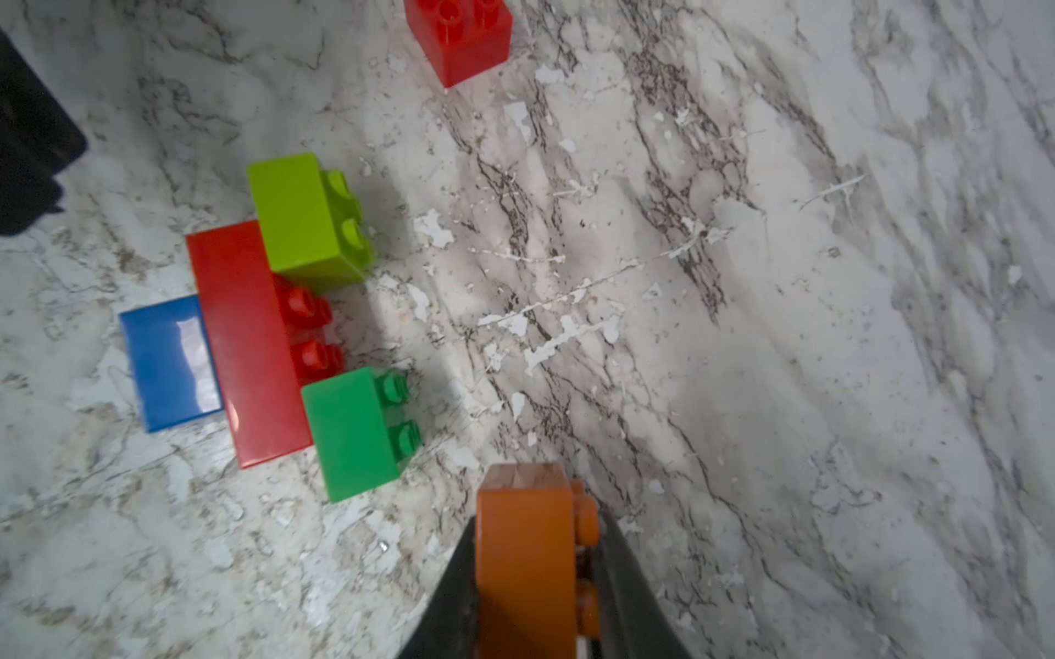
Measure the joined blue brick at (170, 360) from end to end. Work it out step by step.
True size ~ 3.1 cm
Endpoints: (157, 304), (185, 422)
Apparent size = sqrt((185 - 157)**2 + (422 - 304)**2) = 121 px
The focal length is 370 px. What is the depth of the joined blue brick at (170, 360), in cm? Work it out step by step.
Depth = focal length * true size / apparent size = 370 * 3.1 / 121 = 9.5 cm
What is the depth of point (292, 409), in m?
0.103
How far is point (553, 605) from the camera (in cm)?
6.8
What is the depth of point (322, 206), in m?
0.110
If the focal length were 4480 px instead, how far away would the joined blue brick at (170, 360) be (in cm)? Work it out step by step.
Depth = focal length * true size / apparent size = 4480 * 3.1 / 121 = 114.8 cm
